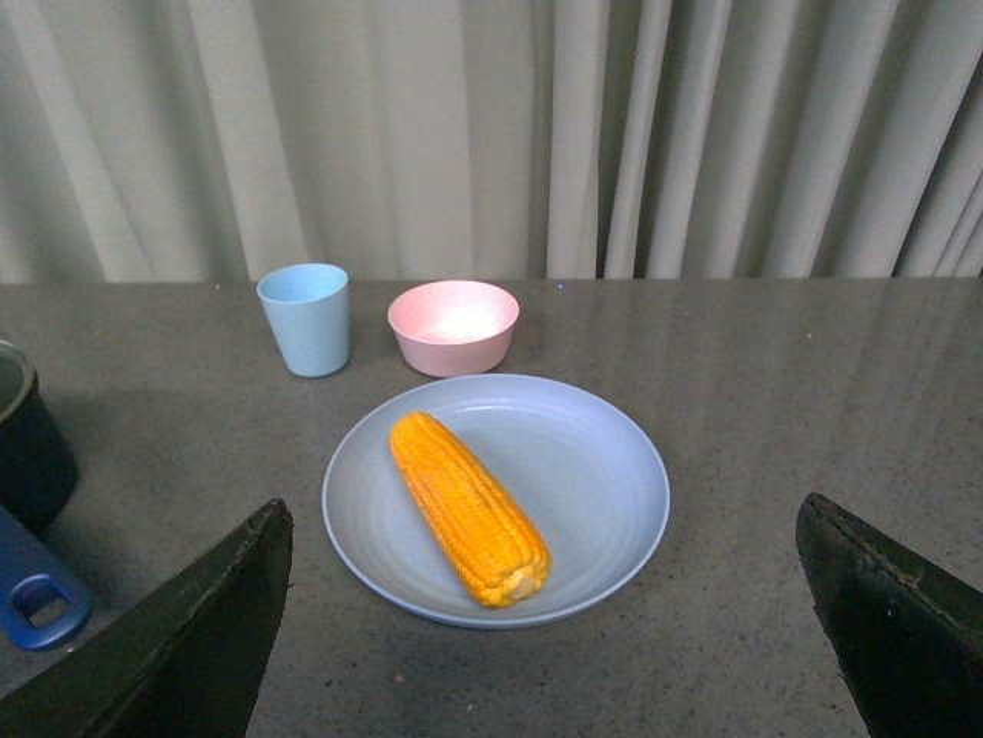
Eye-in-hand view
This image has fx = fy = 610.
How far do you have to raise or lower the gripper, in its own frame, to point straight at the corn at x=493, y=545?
Down: 17.7 cm.
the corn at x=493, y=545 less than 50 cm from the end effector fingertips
Yes.
